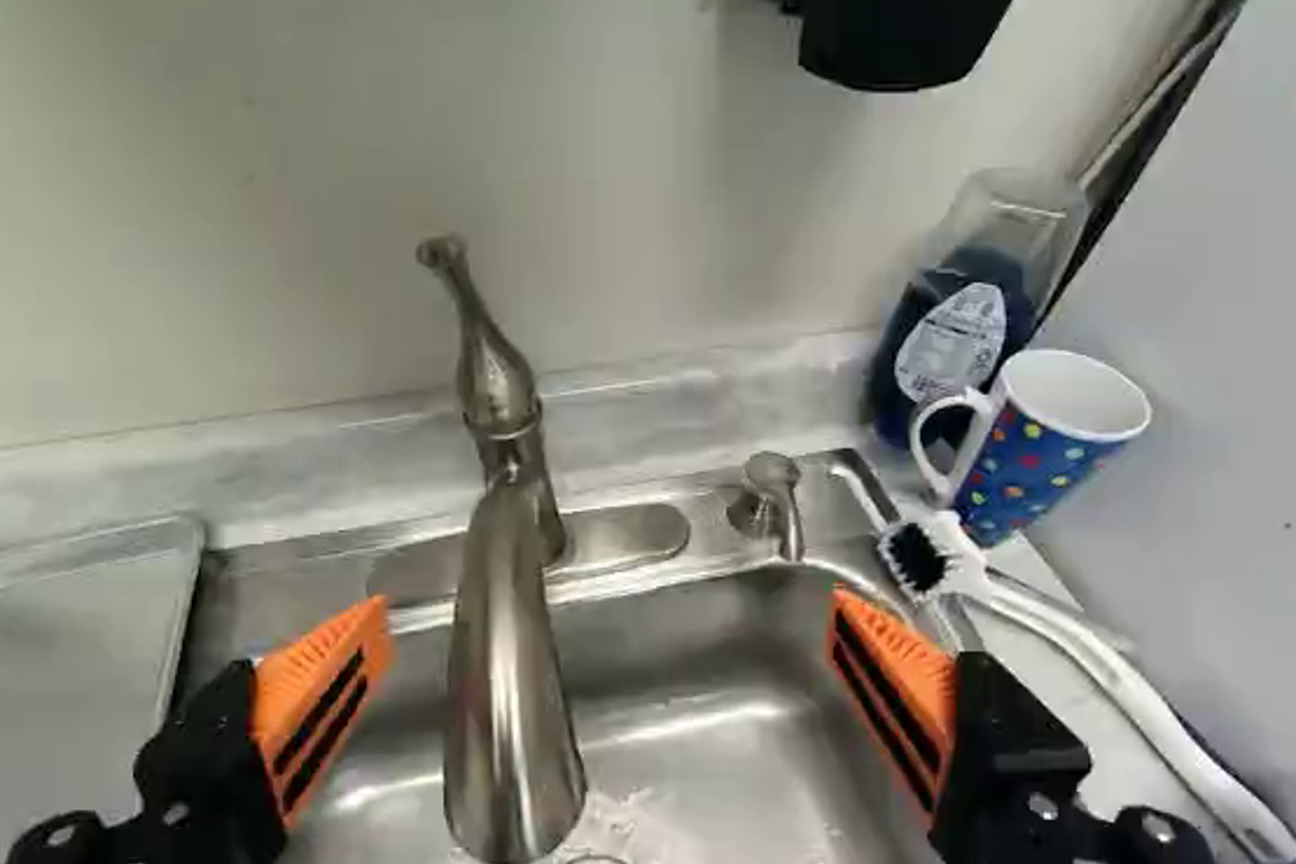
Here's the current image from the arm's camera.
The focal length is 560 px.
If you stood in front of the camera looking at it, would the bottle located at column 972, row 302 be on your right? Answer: no
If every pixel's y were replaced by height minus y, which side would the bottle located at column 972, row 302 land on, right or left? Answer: right
